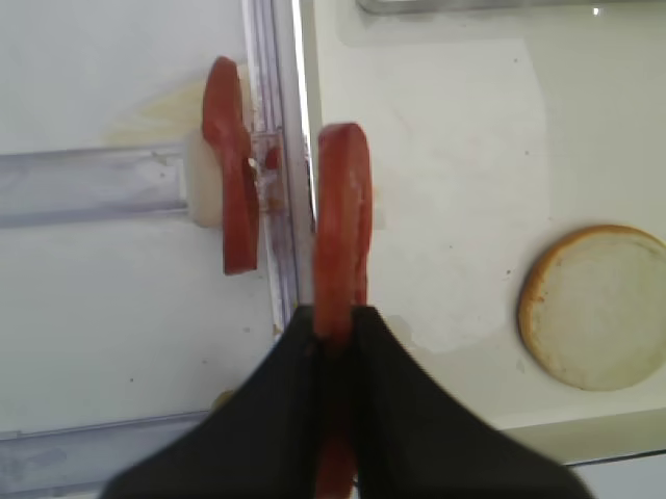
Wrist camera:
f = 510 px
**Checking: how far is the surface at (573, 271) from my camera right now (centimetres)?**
25.5

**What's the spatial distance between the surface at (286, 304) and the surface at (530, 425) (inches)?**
5.9

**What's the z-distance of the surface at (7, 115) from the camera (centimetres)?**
23.7

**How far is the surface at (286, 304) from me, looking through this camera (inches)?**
10.3

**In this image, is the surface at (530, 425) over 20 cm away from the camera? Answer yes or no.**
Yes.

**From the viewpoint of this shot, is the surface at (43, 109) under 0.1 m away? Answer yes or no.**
No.

